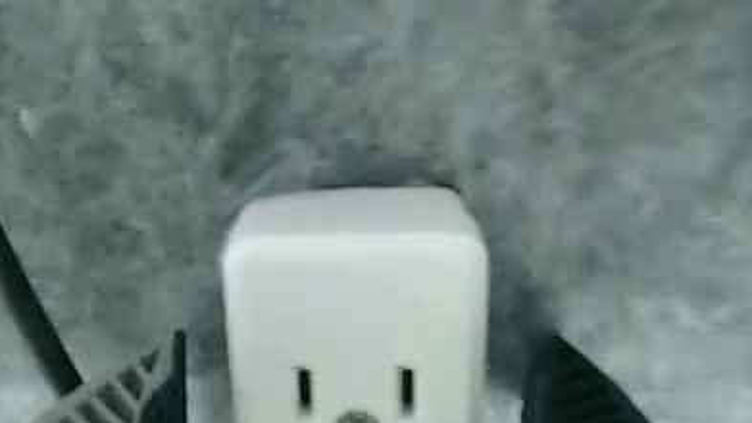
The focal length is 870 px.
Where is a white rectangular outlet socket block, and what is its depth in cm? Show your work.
Location: (354, 287)
Endpoints: (235, 403), (479, 403)
Size in the image = 479 − 235 = 244 px
Physical size ≈ 3.4 cm
Distance = focal length × physical size ÷ size in the image = 870 × 3.4 ÷ 244 = 12.1 cm
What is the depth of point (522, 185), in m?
0.13
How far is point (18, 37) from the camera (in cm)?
12.6
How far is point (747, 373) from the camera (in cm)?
13.5
